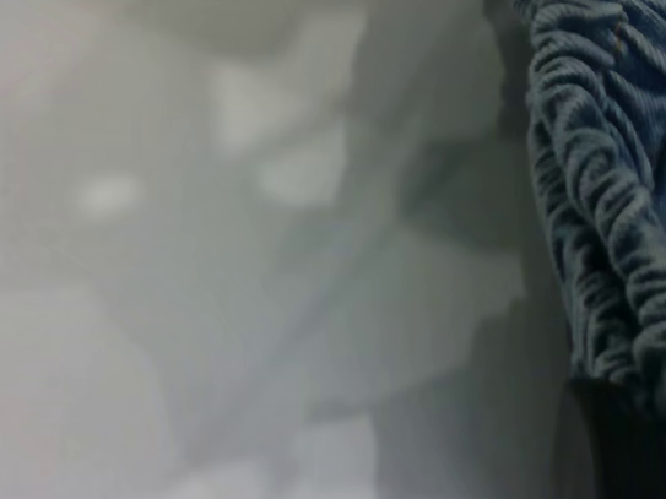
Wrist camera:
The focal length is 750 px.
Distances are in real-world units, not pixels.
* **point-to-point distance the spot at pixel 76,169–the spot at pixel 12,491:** 77 mm
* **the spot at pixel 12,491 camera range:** 178 mm
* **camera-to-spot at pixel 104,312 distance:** 177 mm
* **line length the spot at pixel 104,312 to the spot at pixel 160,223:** 24 mm
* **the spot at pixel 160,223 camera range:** 178 mm
